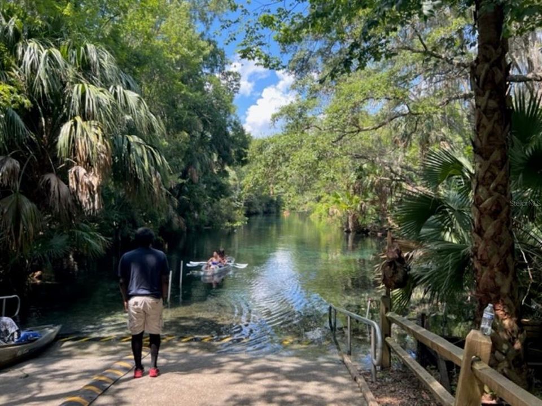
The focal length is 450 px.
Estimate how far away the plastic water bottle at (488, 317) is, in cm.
284.4
